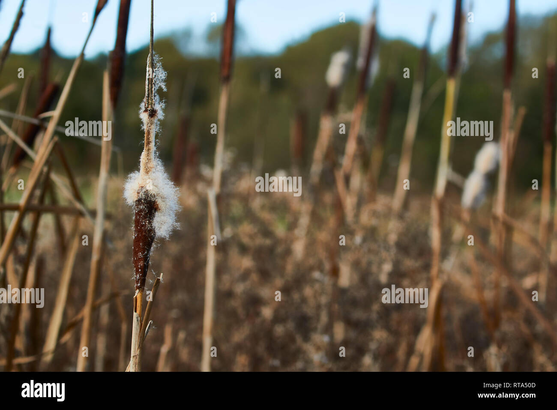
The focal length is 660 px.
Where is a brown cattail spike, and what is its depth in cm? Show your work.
Position in the image: (143, 236)
Endpoints: (139, 288), (146, 190)
Size in pixels = √((146 - 139)² + (288 - 190)²) = 98 px
True size ≈ 9.1 cm
Distance from the camera = focal length · true size / size in pixels = 660 · 9.1 / 98 = 61.3 cm
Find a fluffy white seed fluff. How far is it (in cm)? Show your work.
Position in the image: (157, 170)
Endpoints: (154, 53), (157, 236)
Size in pixels = √((157 - 154)² + (236 - 53)²) = 183 px
True size ≈ 17.3 cm
Distance from the camera = focal length · true size / size in pixels = 660 · 17.3 / 183 = 62.4 cm
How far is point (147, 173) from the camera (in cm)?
60.8
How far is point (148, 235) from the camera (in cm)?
60.9
